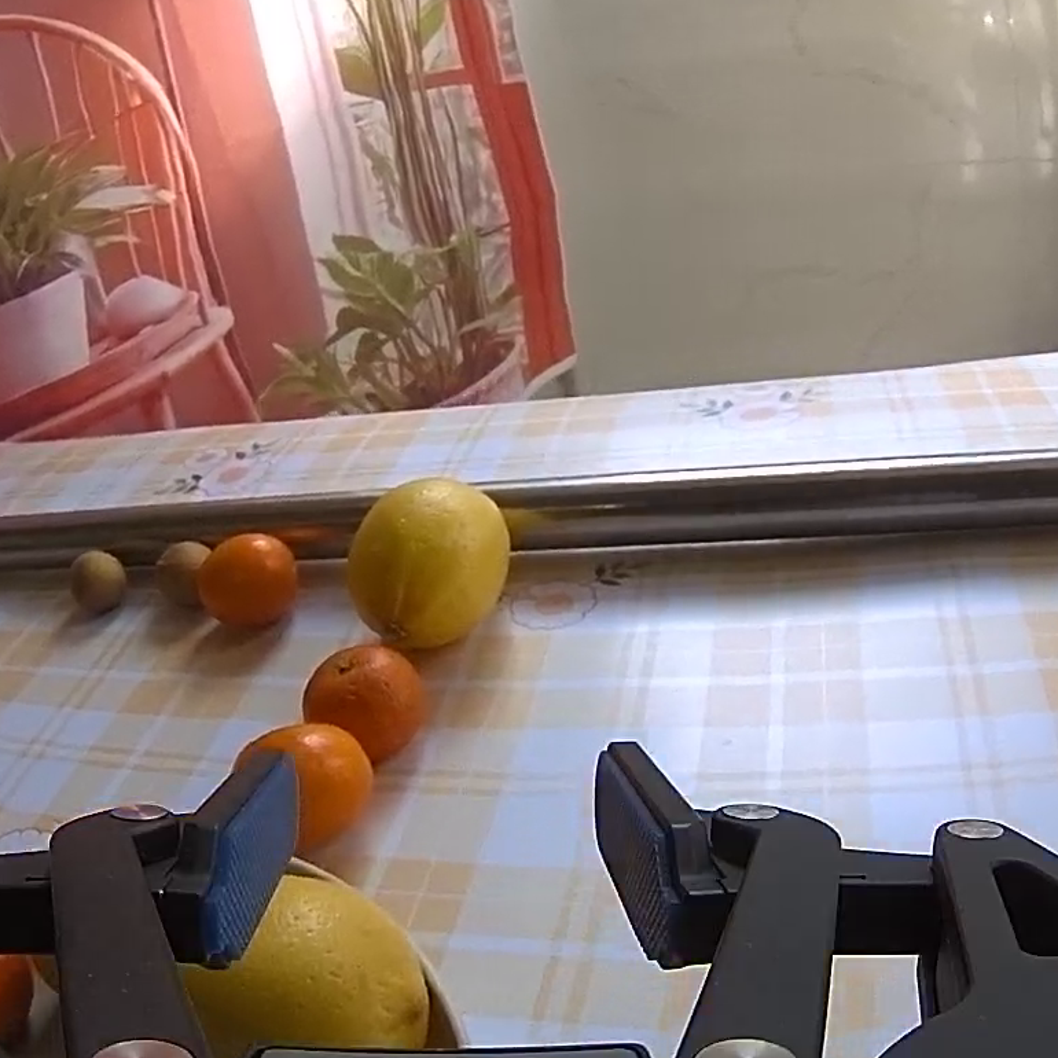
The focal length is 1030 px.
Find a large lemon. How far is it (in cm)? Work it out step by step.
Pixel: (428, 553)
Opposite edges: (428, 480), (428, 647)
Size in pixels = 647 - 480 = 167 px
Actual size ~ 5.7 cm
Depth = focal length * actual size / size in pixels = 1030 * 5.7 / 167 = 35.2 cm
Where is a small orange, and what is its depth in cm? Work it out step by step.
Pixel: (367, 690)
Opposite edges: (321, 663), (418, 729)
Size in pixels = sqrt((418 - 321)**2 + (729 - 663)**2) = 117 px
Actual size ~ 3.6 cm
Depth = focal length * actual size / size in pixels = 1030 * 3.6 / 117 = 31.7 cm
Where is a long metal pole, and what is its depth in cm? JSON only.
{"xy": [985, 491], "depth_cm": 32.9}
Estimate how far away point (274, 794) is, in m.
0.121
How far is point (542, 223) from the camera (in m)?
1.256
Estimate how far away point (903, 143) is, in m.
1.237
